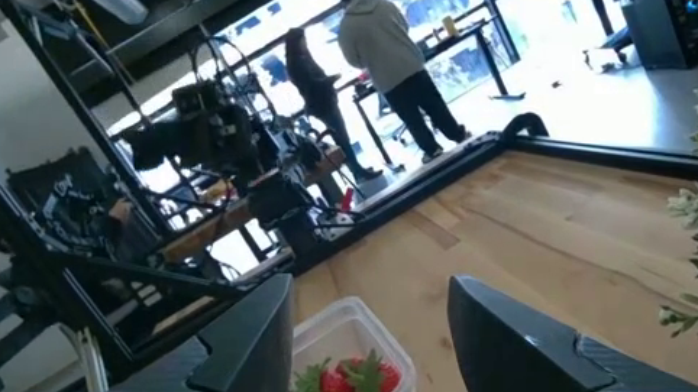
Input: Is the separation between the spot at x=564, y=193 and the camera under 1.3 m? Write 1 for yes and 0 for no.
Output: 1
Input: Is the separation between the spot at x=232, y=342 and the camera under 0.03 m? Write 1 for yes and 0 for no.
Output: 0
Input: Is the separation between the spot at x=5, y=88 and the camera under 1.8 m? Write 1 for yes and 0 for no.
Output: 0
